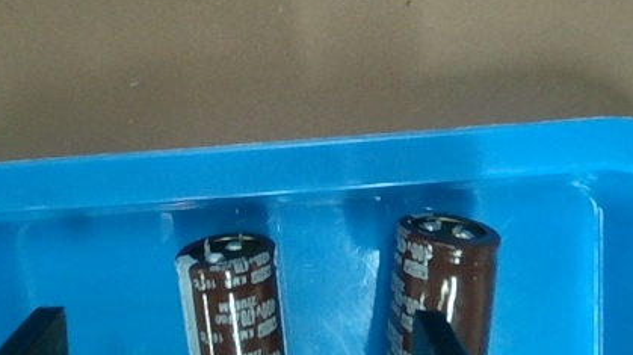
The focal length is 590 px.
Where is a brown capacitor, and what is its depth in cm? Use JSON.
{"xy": [227, 272], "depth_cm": 16.3}
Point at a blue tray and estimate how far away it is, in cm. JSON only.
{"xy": [612, 212], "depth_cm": 18.1}
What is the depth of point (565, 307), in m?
0.192
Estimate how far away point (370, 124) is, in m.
0.188
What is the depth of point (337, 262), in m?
0.193
